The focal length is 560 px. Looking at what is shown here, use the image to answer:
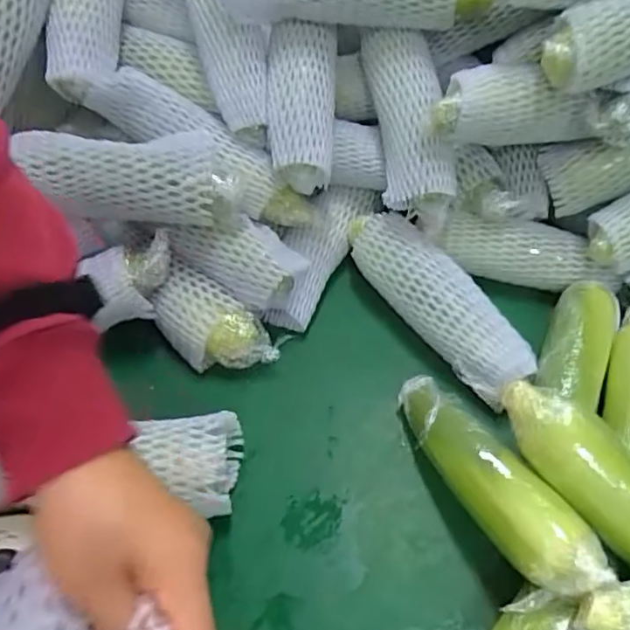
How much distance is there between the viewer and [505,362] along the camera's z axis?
1.512 feet

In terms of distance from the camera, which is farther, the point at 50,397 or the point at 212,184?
the point at 212,184

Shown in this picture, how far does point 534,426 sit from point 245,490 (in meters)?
0.237

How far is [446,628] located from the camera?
1.322 feet

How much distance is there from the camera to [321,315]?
57.6cm

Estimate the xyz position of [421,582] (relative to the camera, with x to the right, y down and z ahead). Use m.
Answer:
(0.081, 0.197, 0.421)

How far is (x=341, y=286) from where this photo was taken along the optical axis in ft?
1.896

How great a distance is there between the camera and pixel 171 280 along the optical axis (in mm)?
526

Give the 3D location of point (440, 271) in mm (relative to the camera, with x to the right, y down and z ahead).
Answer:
(117, -41, 501)

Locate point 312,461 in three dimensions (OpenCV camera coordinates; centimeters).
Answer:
(0.0, 12.3, 48.3)

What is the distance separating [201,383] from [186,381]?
13mm

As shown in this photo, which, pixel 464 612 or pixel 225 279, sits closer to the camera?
pixel 464 612

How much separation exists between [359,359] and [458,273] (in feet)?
0.411

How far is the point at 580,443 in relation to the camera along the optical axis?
369mm

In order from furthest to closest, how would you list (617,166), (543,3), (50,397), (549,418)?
(617,166)
(543,3)
(549,418)
(50,397)

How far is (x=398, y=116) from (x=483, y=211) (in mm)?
126

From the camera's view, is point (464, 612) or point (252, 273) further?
point (252, 273)

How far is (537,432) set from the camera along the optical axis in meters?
0.379

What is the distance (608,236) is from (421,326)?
18.8 cm

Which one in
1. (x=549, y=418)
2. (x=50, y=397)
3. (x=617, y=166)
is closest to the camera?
(x=50, y=397)

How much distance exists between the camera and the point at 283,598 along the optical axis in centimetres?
42.5

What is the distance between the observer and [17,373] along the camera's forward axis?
0.889 feet

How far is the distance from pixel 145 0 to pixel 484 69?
1.204 ft
